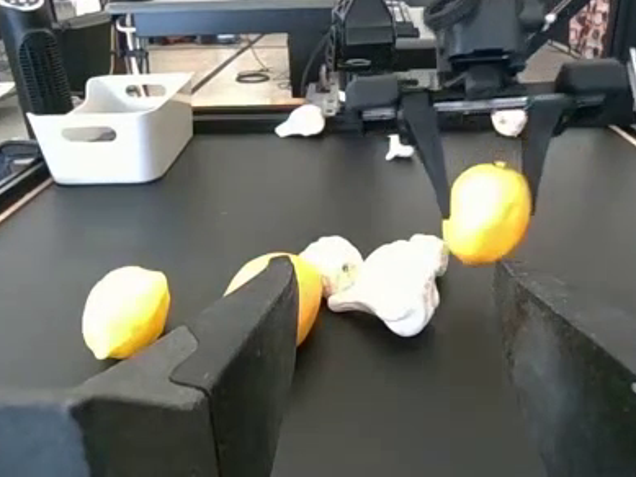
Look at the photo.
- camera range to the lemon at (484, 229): 333 millimetres.
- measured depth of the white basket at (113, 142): 581 millimetres.
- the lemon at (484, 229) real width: 50 millimetres.
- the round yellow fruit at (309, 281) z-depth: 345 millimetres.
